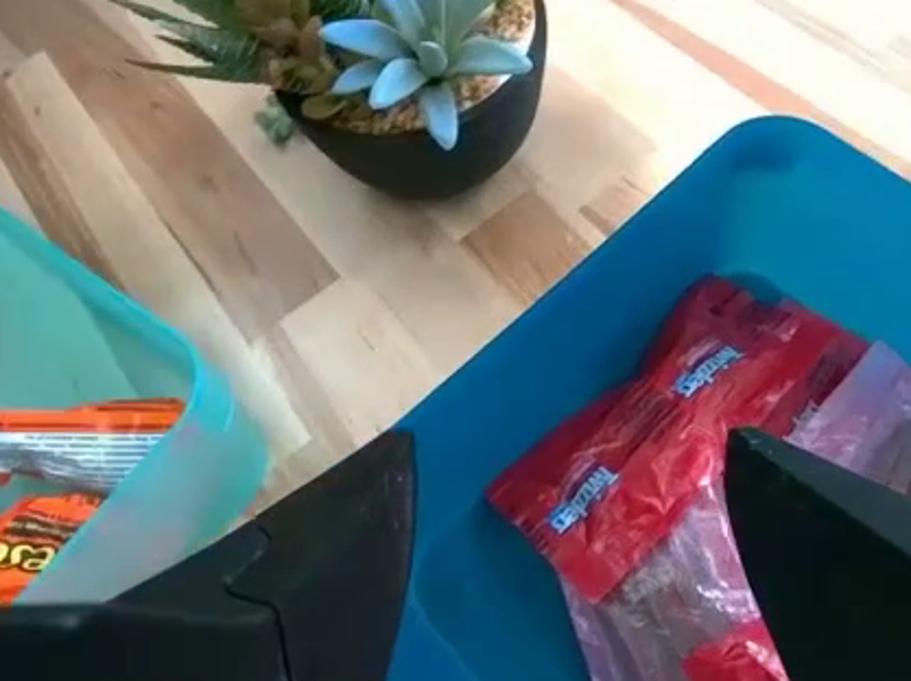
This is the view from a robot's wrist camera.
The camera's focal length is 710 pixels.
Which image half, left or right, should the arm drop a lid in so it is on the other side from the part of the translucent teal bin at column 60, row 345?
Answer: Right
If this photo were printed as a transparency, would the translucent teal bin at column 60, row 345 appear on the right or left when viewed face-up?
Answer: Left
